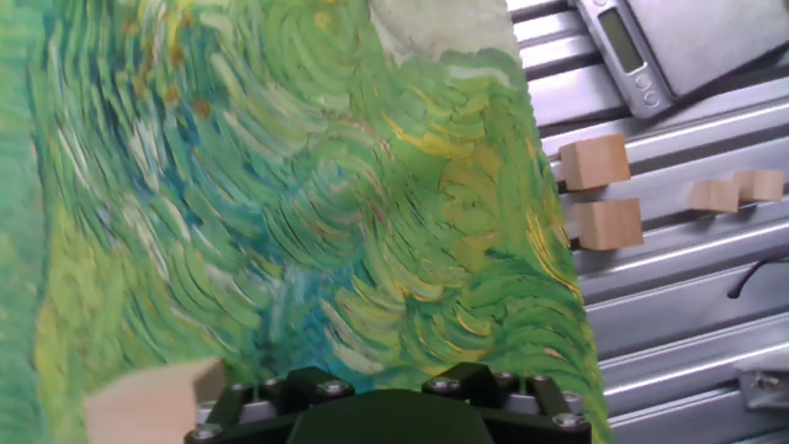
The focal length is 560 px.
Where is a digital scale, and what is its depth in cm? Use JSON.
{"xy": [672, 43], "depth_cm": 36.2}
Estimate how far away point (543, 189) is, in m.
0.376
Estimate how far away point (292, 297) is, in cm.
36.8
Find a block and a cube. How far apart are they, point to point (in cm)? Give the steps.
Block: pixel (596, 165), depth ≈ 35.0 cm
Cube: pixel (716, 193), depth ≈ 36.6 cm
Offset across the image ≈ 8.6 cm
Depth offset = 36.6 − 35.0 = 1.6 cm
Distance = √(offset across the image² + depth offset²) = √(8.6² + 1.6²) = 8.7 cm
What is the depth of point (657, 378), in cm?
38.1
